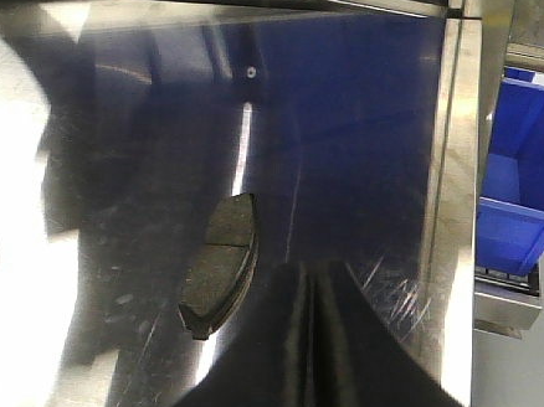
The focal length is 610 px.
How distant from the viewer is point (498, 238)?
1.083m

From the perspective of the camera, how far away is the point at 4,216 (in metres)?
0.463

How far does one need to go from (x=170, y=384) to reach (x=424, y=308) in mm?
154

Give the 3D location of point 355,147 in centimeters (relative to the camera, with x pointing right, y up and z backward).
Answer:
(6.7, 4.5, -48.4)

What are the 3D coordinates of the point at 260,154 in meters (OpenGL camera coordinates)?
(-0.009, 0.039, -0.487)

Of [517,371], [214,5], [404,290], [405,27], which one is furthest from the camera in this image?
[517,371]

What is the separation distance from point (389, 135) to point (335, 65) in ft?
0.369

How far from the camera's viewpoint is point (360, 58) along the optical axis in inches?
22.47

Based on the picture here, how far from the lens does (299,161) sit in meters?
0.478

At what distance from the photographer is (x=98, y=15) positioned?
26.07 inches

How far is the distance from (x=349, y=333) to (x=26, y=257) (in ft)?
1.271

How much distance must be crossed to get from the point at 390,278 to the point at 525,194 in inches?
38.47

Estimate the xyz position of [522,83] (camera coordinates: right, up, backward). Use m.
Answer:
(0.539, 0.258, -1.281)

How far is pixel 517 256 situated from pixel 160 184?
828mm

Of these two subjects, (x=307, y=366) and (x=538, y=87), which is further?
(x=538, y=87)

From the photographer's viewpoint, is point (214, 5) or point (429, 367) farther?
point (214, 5)

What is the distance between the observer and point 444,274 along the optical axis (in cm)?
39.2

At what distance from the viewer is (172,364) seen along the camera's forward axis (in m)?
0.368

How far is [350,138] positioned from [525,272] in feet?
2.546

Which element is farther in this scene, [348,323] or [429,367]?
[429,367]

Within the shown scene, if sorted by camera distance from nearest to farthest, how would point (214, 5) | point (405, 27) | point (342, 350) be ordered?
point (342, 350) < point (405, 27) < point (214, 5)

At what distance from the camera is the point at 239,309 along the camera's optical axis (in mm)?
386

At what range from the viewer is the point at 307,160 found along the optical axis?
1.568 feet
